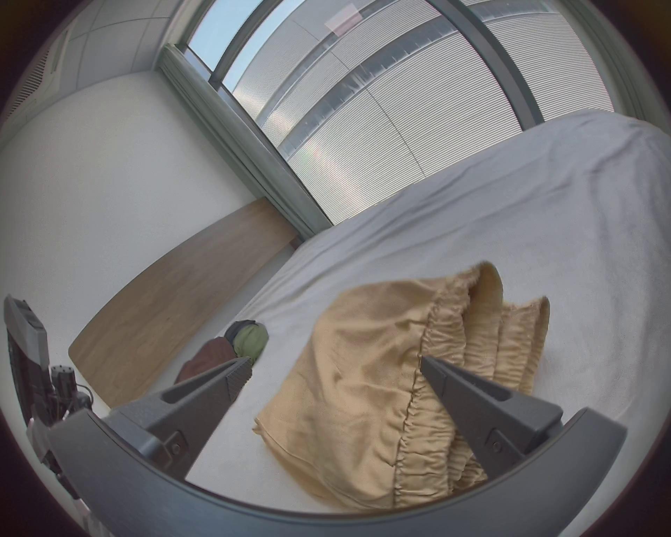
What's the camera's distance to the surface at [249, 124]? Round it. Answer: 1.04 meters.
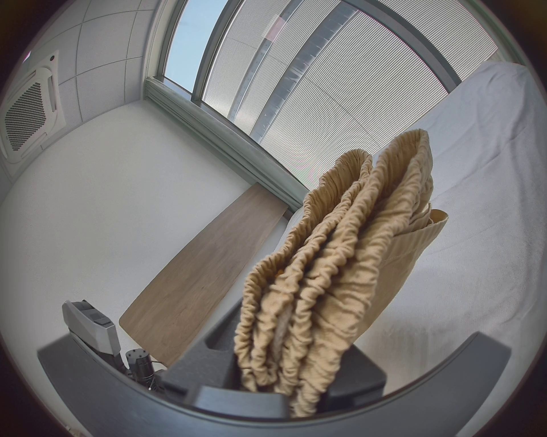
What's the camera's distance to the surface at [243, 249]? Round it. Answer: 1.03 meters.
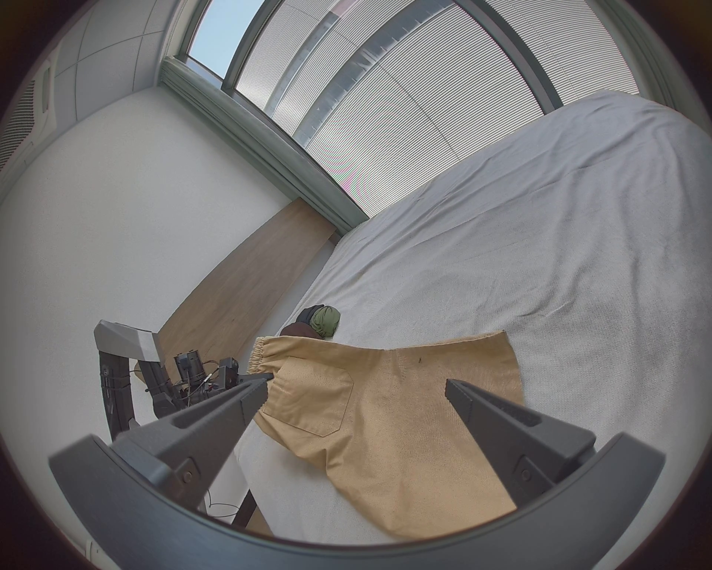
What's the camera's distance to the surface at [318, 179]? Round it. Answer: 1.22 meters.
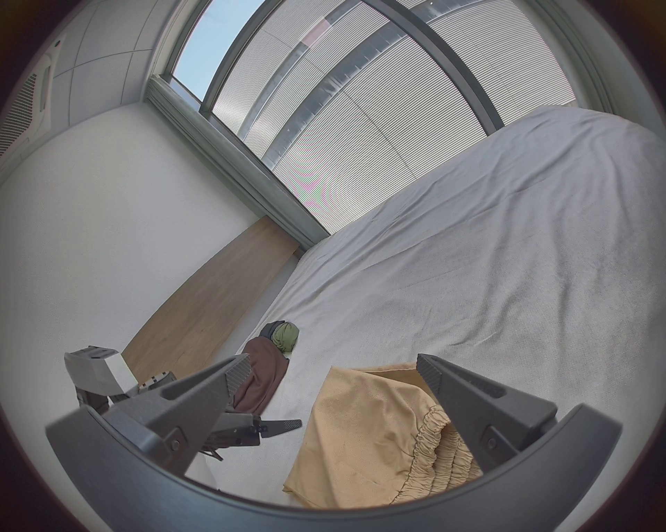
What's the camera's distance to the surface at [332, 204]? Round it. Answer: 1.34 meters.
